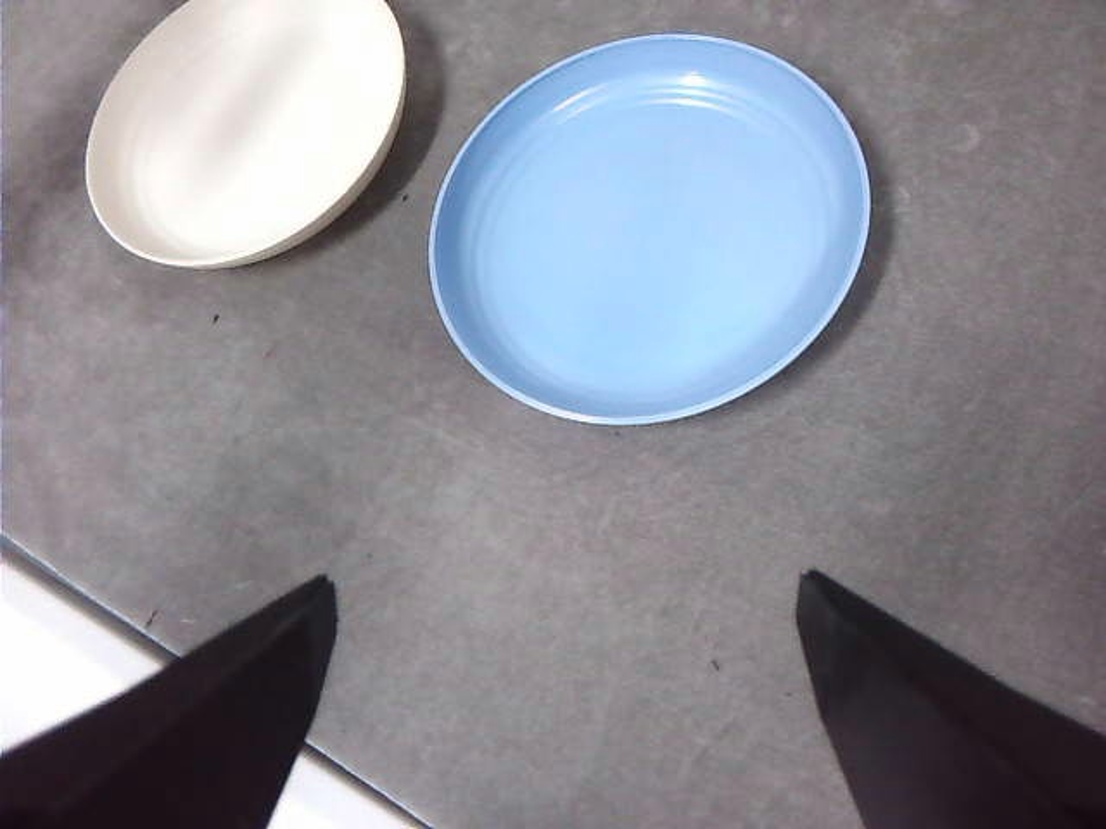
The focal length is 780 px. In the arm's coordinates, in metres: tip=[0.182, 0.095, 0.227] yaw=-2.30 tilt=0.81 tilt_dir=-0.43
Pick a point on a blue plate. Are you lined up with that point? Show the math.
Blue plate: at (650, 225)
Where the gripper would land if lowered vertically: (716, 686)
Error right in the image ≈ -0.017 m
Error up in the image ≈ 0.208 m
Image right, in the arm's axes = (cos(yaw), sin(yaw)) = (cos(-2.30), sin(-2.30)) = (-0.666, -0.746)
Image up, in the arm's axes = (-sin(yaw), cos(yaw)) = (0.746, -0.666)
Move = error right * image right + error up * image up = -0.017 * (-0.666, -0.746) + 0.208 * (0.746, -0.666) = (0.166, -0.126) m
New position = tip + move = (0.182, 0.095) + (0.166, -0.126) = (0.348, -0.031) m
Length of the move = sqrt(0.166^2 + (-0.126)^2) = 0.208 m
Lined up (within 0.02 m)? 0.208 >= 0.02, so no
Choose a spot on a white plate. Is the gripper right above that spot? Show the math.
White plate: at (247, 120)
Where the gripper would land if lowered vertically: (716, 686)
Error right in the image ≈ -0.249 m
Error up in the image ≈ 0.313 m
Image right, in the arm's axes = (cos(yaw), sin(yaw)) = (cos(-2.30), sin(-2.30)) = (-0.666, -0.746)
Image up, in the arm's axes = (-sin(yaw), cos(yaw)) = (0.746, -0.666)
Move = error right * image right + error up * image up = -0.249 * (-0.666, -0.746) + 0.313 * (0.746, -0.666) = (0.399, -0.023) m
New position = tip + move = (0.182, 0.095) + (0.399, -0.023) = (0.581, 0.072) m
Length of the move = sqrt(0.399^2 + (-0.023)^2) = 0.400 m
Lined up (within 0.02 m)? 0.400 >= 0.02, so no
